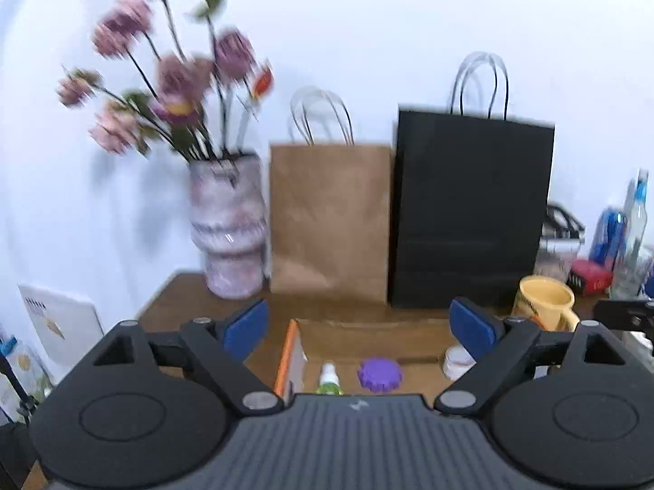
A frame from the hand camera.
Prompt: Does the width of the brown paper bag at (330, 192) fall short of 50 cm? Return a boolean.
Response: true

Prompt: In the image, should the white cap at (328, 375) move up or down to reach the brown paper bag at (330, 192)?
Response: up

Prompt: Looking at the white cap at (328, 375), would the brown paper bag at (330, 192) have to come closer to the camera or go farther from it to end up there?
Response: closer

